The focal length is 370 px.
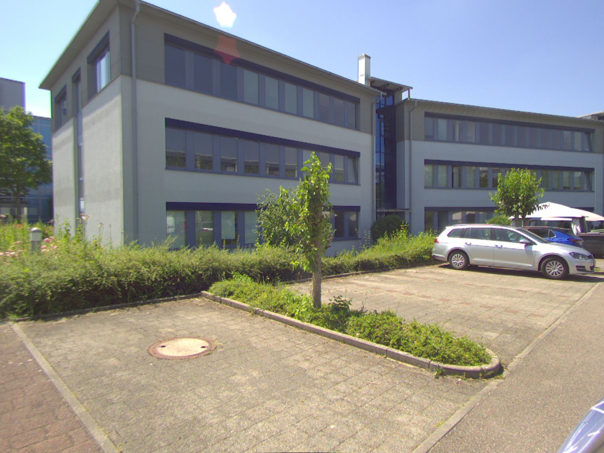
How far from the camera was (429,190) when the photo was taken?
85.3ft

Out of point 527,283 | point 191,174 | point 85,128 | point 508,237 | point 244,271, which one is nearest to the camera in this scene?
point 244,271

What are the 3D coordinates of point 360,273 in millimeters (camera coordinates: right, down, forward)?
(1656, 1264, 10526)

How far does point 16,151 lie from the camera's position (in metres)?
30.9

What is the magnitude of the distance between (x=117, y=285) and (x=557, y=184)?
3452cm

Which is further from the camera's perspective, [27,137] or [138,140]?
[27,137]

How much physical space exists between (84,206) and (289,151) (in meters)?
10.2

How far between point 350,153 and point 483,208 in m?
12.2

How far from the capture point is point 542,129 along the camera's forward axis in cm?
2944

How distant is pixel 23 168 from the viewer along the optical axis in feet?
109

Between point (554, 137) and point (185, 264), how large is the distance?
32883 mm

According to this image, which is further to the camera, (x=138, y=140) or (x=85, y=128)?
(x=85, y=128)

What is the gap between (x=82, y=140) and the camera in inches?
695

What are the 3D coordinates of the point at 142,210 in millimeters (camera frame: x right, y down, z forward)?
(-5999, -566, 14164)

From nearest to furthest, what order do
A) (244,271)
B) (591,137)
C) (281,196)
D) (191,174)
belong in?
(281,196), (244,271), (191,174), (591,137)

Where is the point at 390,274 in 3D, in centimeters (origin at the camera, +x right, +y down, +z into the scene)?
(247, 129, 1051)

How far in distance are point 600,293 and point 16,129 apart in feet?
133

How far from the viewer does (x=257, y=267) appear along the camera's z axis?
8.17 metres

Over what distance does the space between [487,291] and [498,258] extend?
371 cm

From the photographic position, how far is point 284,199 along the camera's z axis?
523cm

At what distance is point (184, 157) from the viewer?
1548 centimetres

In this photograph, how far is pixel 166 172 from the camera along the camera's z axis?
14739mm

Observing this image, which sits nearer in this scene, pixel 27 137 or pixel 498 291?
pixel 498 291
